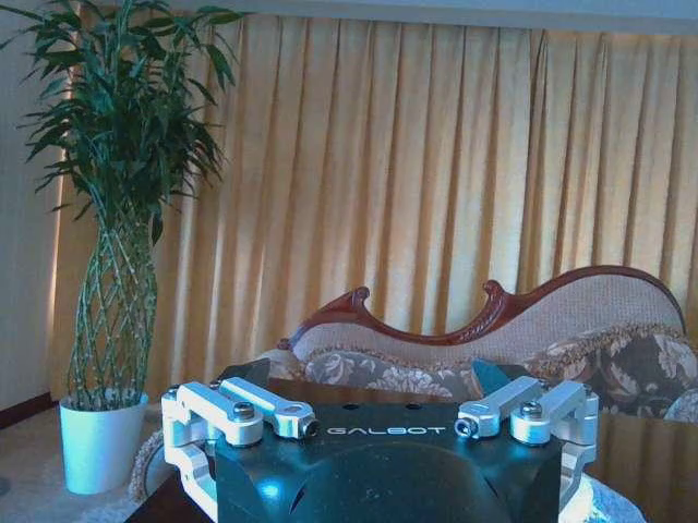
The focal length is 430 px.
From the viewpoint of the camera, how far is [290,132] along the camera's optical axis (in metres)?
2.41

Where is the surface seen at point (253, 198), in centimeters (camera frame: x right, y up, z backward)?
(-55.4, 38.6, -243.3)

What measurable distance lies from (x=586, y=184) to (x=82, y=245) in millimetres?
2866

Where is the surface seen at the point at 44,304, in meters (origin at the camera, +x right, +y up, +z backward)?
(-1.740, -0.214, -2.410)

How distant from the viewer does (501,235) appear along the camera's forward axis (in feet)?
7.63

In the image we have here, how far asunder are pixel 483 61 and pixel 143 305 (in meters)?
2.13

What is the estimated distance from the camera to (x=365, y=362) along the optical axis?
160.8cm

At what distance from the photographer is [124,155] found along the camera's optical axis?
1.69 metres

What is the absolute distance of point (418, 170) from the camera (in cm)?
236.9

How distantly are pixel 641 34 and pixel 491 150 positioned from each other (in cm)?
101.1

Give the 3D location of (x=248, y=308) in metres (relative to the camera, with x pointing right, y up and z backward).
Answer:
(-0.591, -0.241, -2.459)

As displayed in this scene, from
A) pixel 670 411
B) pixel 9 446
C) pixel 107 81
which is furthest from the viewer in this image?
pixel 9 446

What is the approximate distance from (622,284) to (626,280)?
0.03m

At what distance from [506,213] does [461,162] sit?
0.36 meters

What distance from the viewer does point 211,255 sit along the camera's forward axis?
243.4 cm

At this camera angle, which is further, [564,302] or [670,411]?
[564,302]

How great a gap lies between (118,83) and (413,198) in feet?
4.84

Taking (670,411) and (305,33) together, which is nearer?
(670,411)

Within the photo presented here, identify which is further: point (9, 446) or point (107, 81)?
point (9, 446)

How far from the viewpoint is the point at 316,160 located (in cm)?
240.7

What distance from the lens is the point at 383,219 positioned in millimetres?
2383

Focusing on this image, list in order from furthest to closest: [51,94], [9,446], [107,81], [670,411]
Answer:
[51,94] → [9,446] → [107,81] → [670,411]

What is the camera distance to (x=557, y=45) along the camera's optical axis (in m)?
2.34
